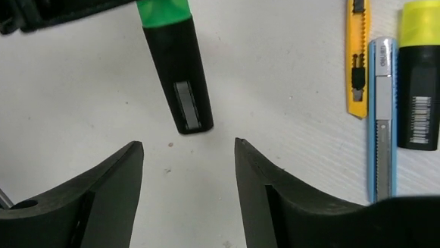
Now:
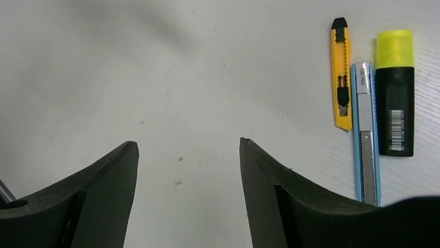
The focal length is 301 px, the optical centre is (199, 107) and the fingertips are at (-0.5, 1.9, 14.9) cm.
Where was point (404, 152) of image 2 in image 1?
[428, 146]
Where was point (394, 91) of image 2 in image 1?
[421, 74]
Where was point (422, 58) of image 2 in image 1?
out of view
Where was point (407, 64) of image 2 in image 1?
[437, 41]
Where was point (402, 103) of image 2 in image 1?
[429, 88]
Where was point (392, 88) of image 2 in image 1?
[418, 70]
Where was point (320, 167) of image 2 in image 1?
[328, 158]
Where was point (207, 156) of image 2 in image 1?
[200, 143]
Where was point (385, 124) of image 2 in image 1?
[406, 112]
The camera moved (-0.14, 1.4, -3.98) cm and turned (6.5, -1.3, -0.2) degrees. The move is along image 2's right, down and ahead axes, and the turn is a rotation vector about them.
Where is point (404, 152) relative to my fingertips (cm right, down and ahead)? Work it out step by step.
Same point in image 1: (428, 146)
Lens distortion: small
Without the rotation = (428, 146) rotated by (-6.5, 1.3, 0.2) degrees = (444, 183)
Disparity in x = 444 - 404 = 40 px
Pixels from centre = 444 - 199 = 245 px
Depth = (focal length * move right - pixels from centre * move ahead) / disparity = (301 * (-0.14) - 245 * (-3.98)) / 40 = (-42.14 - (-975.1)) / 40 = 932.96 / 40 = 23.3 cm
Right of the camera ≈ 16.2 cm
Down from the camera ≈ 3.5 cm
Offset = (right, down, depth) - fingertips = (16.2, 3.5, 23.3) - (-0.5, 1.9, 14.9) = (16.7, 1.6, 8.4) cm
If I closed now, would that point be between the fingertips? no
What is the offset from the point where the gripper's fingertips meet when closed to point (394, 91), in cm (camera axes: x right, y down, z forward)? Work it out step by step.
Same point in image 1: (421, 74)
Lens distortion: small
Without the rotation = (421, 74) rotated by (-6.5, 1.3, 0.2) degrees = (430, 109)
Disparity in x = 430 - 394 = 36 px
Pixels from centre = 430 - 199 = 231 px
Depth = (focal length * move right - pixels from centre * move ahead) / disparity = (301 * (-0.14) - 231 * (-3.98)) / 36 = (-42.14 - (-919.38)) / 36 = 877.24 / 36 = 24.4 cm
Right of the camera ≈ 16.1 cm
Down from the camera ≈ -1.3 cm
Offset = (right, down, depth) - fingertips = (16.1, -1.3, 24.4) - (-0.5, 1.9, 14.9) = (16.6, -3.2, 9.5) cm
If I closed now, would that point be between the fingertips? no
